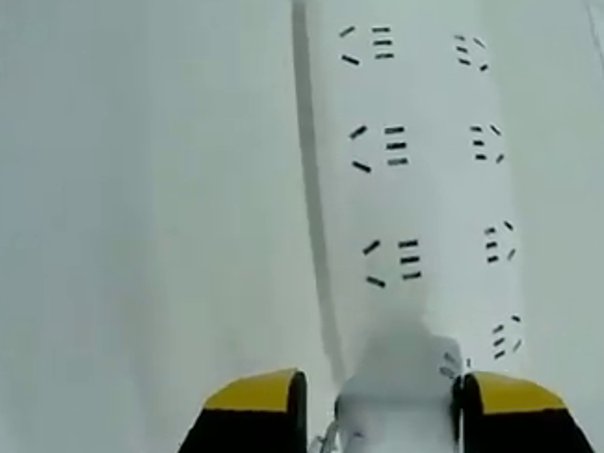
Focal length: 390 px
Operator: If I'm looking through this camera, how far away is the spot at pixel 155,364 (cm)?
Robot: 16.4
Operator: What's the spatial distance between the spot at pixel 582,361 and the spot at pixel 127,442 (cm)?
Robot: 27.3
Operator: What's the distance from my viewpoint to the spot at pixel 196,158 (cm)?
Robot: 16.8
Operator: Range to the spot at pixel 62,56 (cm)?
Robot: 15.7
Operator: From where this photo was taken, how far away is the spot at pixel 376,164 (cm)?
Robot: 14.9
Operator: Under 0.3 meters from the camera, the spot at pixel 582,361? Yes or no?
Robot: yes
